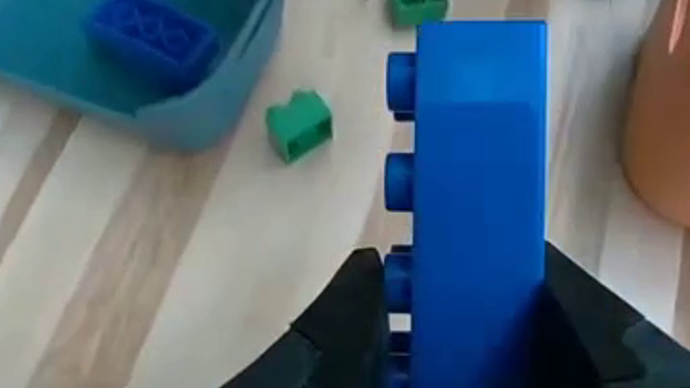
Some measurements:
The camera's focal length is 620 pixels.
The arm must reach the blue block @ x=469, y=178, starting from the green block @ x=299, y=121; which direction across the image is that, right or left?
right
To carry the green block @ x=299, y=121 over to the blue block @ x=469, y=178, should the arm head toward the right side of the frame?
yes
